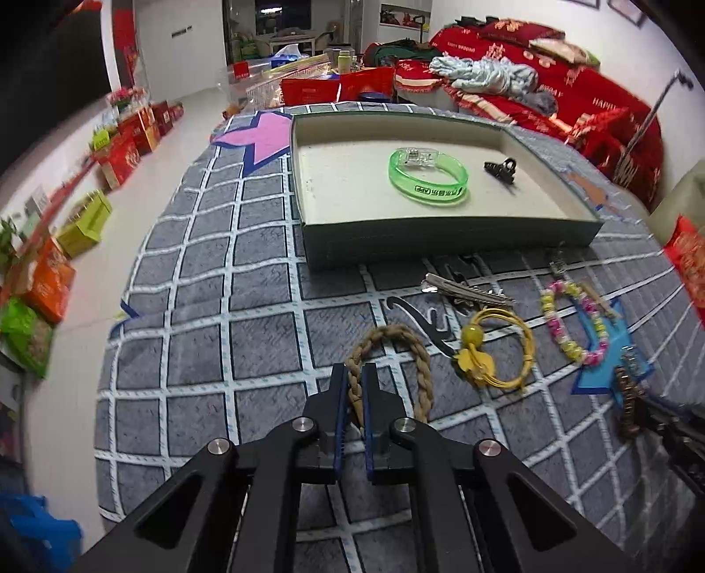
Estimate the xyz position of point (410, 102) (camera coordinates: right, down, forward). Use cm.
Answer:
(43.6, -160.6, 172.6)

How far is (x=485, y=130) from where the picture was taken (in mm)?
293

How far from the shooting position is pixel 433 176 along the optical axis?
9.32 inches

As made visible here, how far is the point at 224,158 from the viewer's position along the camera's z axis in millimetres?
259

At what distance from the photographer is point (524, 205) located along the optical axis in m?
0.227

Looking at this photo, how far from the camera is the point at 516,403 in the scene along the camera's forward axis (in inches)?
4.89

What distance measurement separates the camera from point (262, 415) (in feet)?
0.386

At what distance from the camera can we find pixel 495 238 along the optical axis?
17.5cm

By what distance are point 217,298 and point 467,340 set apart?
0.149 m

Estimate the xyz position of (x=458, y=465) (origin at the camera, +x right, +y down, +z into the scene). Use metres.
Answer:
(0.029, 0.047, 0.064)

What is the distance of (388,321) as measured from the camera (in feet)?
0.491

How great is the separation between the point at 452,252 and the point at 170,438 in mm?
210

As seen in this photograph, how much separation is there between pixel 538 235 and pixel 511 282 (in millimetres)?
55

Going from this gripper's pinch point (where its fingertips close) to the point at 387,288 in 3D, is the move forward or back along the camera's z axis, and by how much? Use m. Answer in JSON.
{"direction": "forward", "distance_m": 0.031}

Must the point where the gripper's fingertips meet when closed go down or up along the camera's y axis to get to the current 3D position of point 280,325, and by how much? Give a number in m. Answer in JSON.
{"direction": "up", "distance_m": 0.022}

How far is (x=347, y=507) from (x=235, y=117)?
1.681 feet

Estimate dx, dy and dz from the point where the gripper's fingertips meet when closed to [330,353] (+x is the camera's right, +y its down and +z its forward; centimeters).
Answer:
(-1.3, -0.8, 0.8)

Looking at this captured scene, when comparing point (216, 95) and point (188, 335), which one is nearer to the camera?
point (188, 335)

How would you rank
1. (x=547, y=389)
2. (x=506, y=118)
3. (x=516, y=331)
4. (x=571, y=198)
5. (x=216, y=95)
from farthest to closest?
(x=216, y=95) > (x=506, y=118) > (x=571, y=198) > (x=516, y=331) > (x=547, y=389)

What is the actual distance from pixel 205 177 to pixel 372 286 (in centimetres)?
22.1

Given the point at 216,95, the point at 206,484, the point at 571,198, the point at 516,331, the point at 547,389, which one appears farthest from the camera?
the point at 216,95

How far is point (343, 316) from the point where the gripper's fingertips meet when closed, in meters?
0.034

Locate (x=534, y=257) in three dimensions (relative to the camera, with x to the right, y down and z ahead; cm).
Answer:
(14.9, -3.7, 18.9)

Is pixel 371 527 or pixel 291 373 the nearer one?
pixel 371 527

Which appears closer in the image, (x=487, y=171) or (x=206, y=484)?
(x=206, y=484)

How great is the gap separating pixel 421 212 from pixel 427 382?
5.29 inches

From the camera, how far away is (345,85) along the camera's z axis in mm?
558
